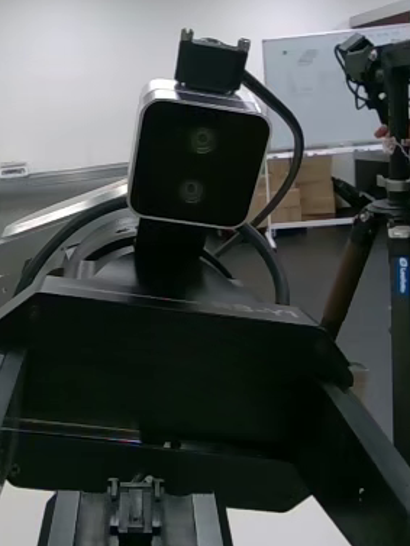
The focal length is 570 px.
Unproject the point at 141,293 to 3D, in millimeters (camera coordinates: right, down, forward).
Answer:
(-21, 7, 190)

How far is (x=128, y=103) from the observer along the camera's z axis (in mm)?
4670

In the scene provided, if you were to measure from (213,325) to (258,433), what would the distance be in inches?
1.61

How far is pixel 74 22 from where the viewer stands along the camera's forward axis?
4432 mm

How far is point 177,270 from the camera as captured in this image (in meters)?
0.224

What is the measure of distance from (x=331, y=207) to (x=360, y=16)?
184.3cm

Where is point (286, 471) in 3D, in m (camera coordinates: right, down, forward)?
(0.026, 0.064, 0.193)

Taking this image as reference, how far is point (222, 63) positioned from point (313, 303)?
3.503 meters

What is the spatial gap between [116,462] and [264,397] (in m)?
0.052

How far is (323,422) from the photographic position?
0.179m

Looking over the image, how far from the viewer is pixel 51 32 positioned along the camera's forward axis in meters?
4.386

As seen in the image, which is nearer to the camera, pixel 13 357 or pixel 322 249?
pixel 13 357

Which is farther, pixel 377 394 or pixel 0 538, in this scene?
pixel 377 394

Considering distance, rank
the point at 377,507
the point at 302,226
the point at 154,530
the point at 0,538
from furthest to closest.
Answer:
the point at 302,226 → the point at 0,538 → the point at 377,507 → the point at 154,530

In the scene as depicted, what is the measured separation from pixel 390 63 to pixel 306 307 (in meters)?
2.680

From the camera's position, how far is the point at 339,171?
16.547 feet

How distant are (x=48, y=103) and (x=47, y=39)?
51.2cm

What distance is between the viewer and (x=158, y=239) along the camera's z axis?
0.725ft

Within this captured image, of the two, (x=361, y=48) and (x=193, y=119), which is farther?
(x=361, y=48)

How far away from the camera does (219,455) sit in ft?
0.620

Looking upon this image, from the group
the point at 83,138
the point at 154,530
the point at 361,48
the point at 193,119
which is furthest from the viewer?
the point at 83,138

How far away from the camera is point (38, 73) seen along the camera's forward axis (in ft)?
14.451

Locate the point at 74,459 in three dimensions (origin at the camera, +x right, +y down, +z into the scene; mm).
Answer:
(-41, 59, 181)
